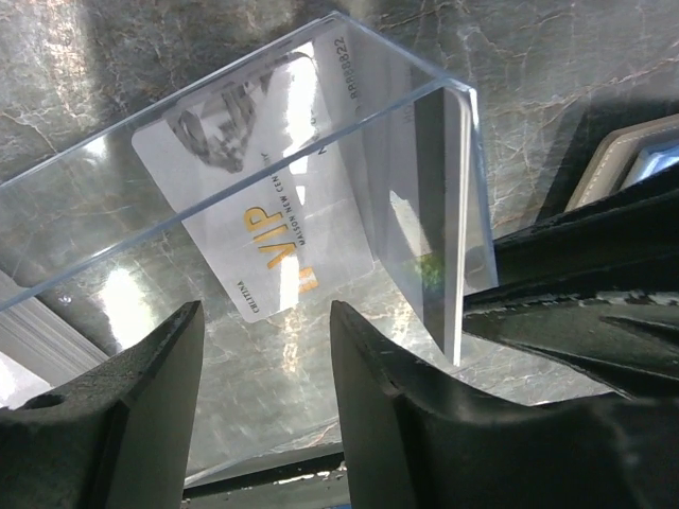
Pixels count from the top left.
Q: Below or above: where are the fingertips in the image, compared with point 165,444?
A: In the image, the fingertips are above point 165,444.
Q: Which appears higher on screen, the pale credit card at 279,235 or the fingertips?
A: The pale credit card at 279,235 is higher in the shot.
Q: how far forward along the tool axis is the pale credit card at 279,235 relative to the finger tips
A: Around 1.2 inches forward.
